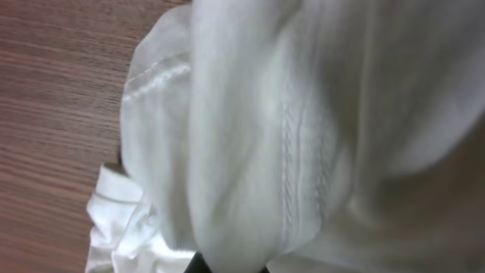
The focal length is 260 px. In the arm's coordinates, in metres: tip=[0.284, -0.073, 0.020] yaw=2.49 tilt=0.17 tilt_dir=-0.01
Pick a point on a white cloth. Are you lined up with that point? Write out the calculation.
White cloth: at (303, 103)
Spot straight below the gripper: (237, 182)
Error right in the picture ≈ 0.024 m
Error up in the picture ≈ 0.042 m
Picture right, in the arm's axes = (cos(yaw), sin(yaw)) = (cos(2.49), sin(2.49)) = (-0.795, 0.606)
Picture up, in the arm's axes = (-sin(yaw), cos(yaw)) = (-0.606, -0.795)
Move = error right × picture right + error up × picture up = 0.024 × (-0.795, 0.606) + 0.042 × (-0.606, -0.795) = (-0.045, -0.019) m
Goal = tip + move = (0.284, -0.073) + (-0.045, -0.019) = (0.239, -0.092) m
Length of the move = √((-0.045)² + (-0.019)²) = 0.049 m
Lined up (within 0.02 m)? 0.049 ≥ 0.02, so no
